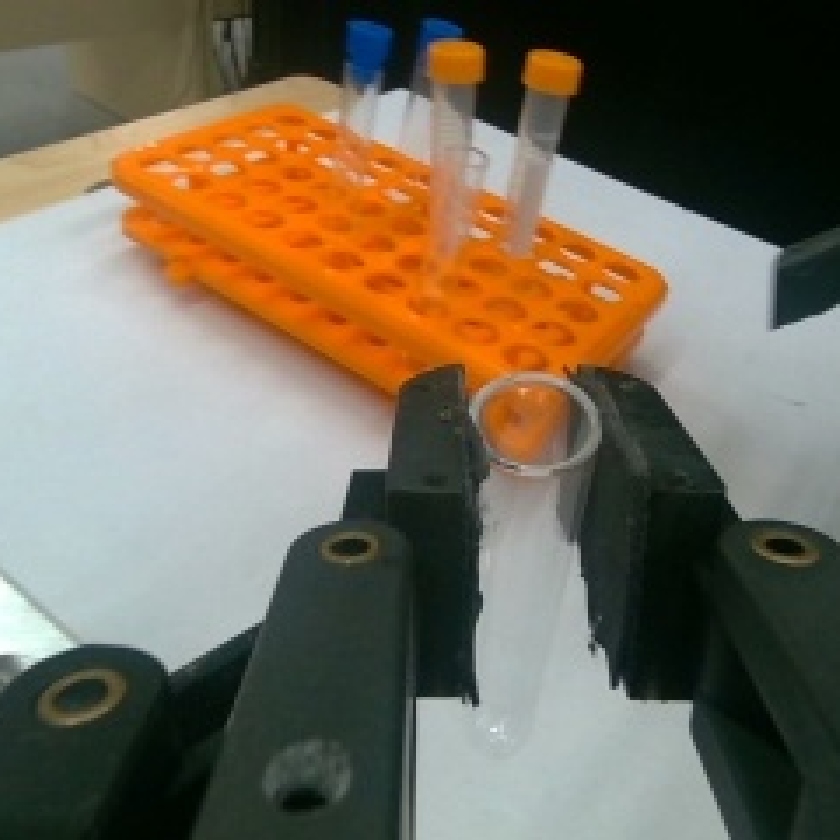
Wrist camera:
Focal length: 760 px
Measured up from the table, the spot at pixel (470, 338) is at 4.5 cm.
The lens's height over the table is 22.0 cm.
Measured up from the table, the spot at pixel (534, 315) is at 4.8 cm.
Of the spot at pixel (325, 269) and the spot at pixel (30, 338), the spot at pixel (325, 269) is higher.
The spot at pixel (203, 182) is 4.5 cm above the table.
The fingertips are 14.5 cm off the table.
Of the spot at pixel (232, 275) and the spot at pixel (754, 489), the spot at pixel (754, 489) is lower.
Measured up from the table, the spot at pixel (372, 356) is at 2.0 cm.
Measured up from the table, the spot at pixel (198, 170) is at 4.8 cm.
